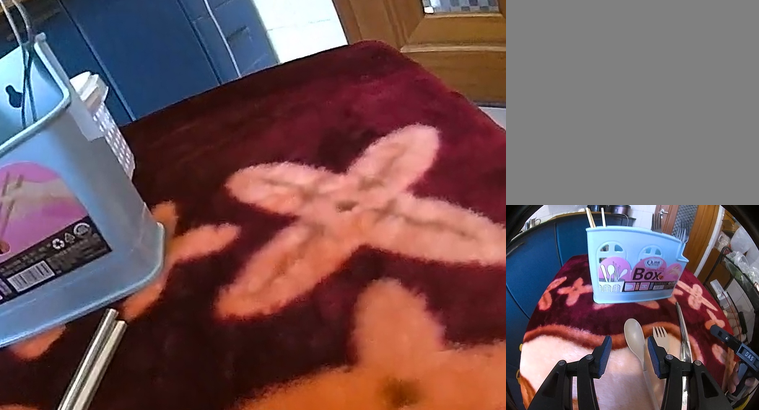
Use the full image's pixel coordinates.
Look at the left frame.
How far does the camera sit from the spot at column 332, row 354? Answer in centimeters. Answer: Approximately 14.6 cm.
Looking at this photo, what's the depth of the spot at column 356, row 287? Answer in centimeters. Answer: I'd estimate 17.2 cm.
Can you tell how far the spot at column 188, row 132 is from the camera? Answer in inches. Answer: Somewhere near 15.4 in.
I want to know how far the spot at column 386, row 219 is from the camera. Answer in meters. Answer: Roughly 0.205 m.
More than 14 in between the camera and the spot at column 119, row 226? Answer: No.
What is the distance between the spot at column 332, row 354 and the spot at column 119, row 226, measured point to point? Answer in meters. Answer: I get 0.128 m.
